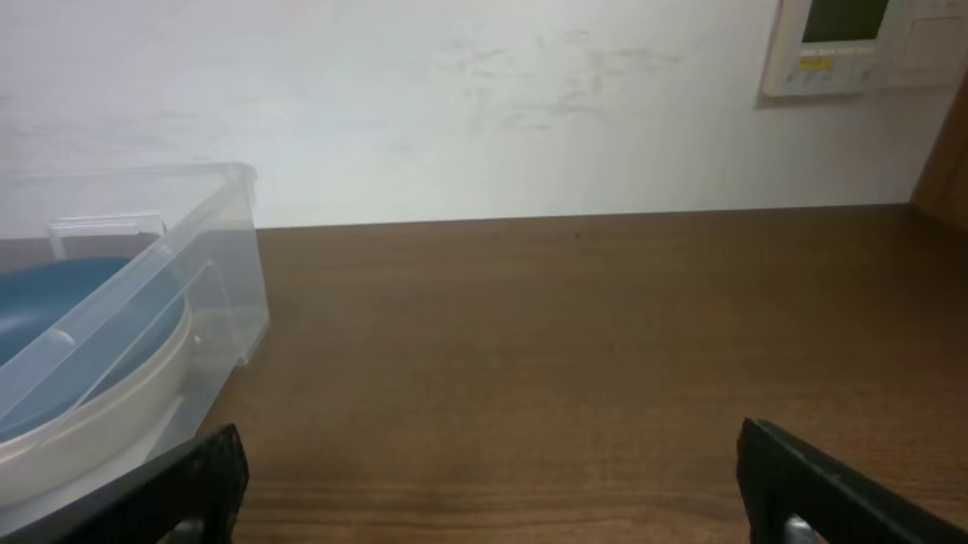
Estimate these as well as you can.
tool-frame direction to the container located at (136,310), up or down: down
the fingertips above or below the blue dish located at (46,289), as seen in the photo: below
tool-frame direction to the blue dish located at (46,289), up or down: down
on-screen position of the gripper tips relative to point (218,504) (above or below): above
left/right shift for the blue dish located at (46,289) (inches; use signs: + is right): -13.3
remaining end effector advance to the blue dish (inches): 10.3
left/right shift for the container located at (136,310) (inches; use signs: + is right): -6.9
